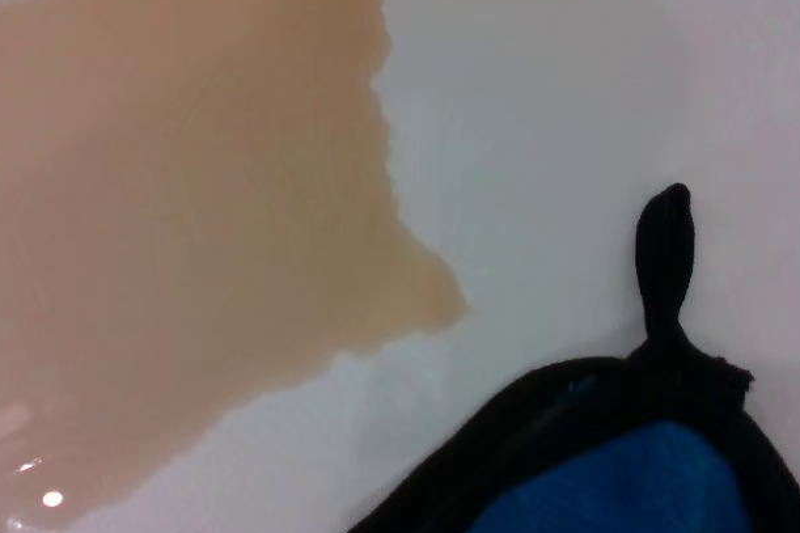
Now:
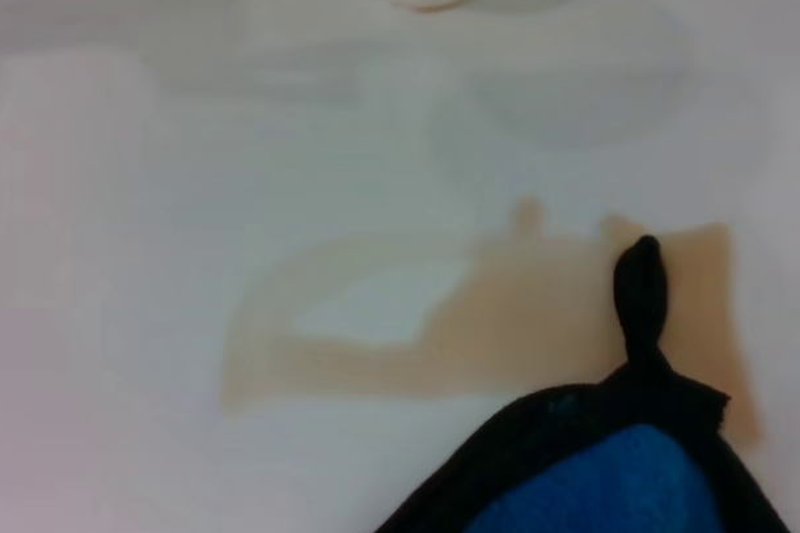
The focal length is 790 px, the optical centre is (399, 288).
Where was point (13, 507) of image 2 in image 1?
out of view
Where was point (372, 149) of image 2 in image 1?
out of view
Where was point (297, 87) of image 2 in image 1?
out of view
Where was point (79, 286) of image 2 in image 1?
out of view
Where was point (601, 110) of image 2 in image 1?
out of view
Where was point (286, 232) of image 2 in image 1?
out of view
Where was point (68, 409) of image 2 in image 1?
out of view
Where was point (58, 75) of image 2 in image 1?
out of view
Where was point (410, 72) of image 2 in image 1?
out of view
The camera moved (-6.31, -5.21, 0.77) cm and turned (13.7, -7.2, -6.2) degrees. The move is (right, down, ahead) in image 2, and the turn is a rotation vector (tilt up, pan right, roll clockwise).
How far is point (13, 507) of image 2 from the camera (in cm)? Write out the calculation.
Same point in image 1: out of view, so can't triangulate
Depth ≈ 18.4 cm
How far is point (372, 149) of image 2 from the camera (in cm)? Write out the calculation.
Same point in image 1: out of view, so can't triangulate
Depth ≈ 22.3 cm
